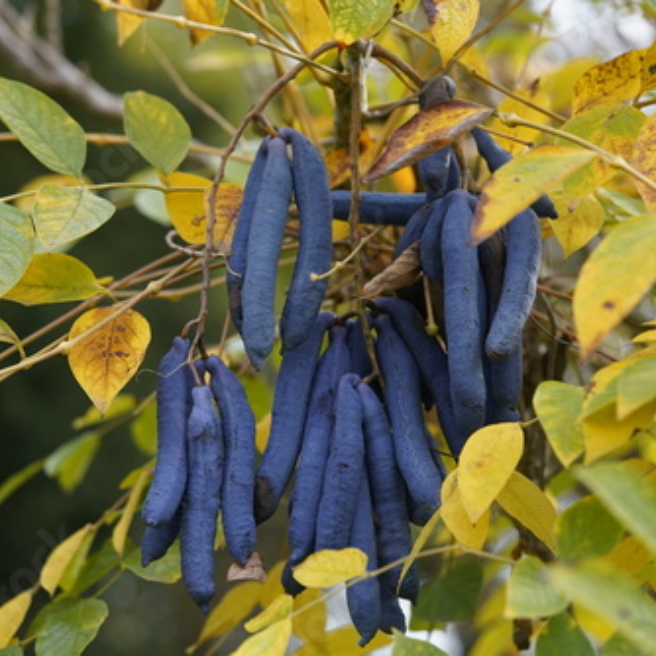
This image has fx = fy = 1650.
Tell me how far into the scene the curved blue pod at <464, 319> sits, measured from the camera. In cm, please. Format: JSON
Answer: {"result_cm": 68.1}
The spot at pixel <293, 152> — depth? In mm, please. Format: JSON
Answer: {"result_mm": 727}
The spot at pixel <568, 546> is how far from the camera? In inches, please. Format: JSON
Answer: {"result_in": 24.8}
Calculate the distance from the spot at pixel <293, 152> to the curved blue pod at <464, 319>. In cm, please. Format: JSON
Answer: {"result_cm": 11.2}
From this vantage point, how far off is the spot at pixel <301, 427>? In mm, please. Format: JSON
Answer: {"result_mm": 714}
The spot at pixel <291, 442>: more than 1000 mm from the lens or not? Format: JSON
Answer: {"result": false}
